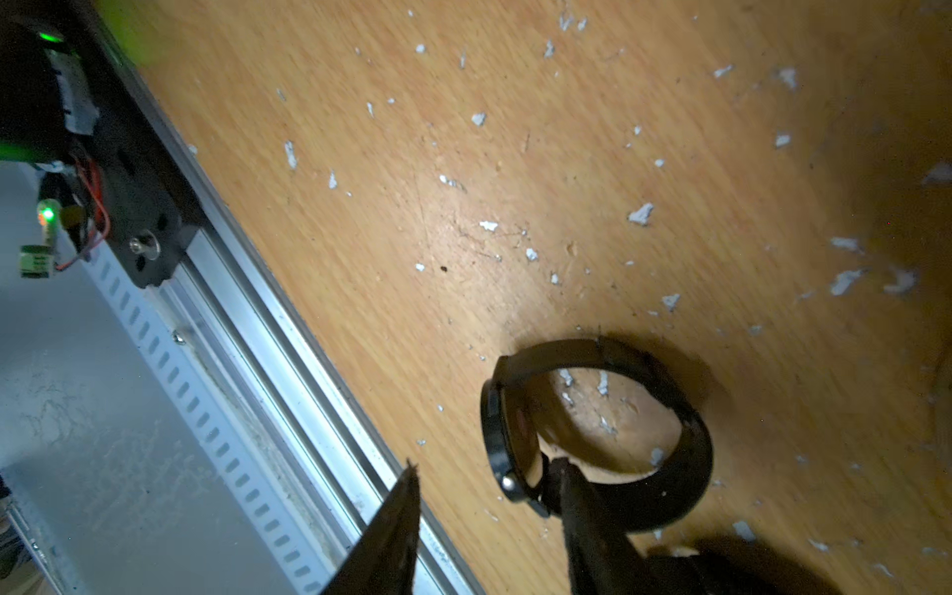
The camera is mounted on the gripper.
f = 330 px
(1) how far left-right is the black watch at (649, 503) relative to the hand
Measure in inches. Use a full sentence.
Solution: Lining my fingers up with the black watch at (649, 503) takes a sideways move of 2.2 in to the right.
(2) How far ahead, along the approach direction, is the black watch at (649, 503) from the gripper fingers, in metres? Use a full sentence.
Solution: Moving straight along its axis, the tool tip reaches the level of the black watch at (649, 503) after 0.011 m.
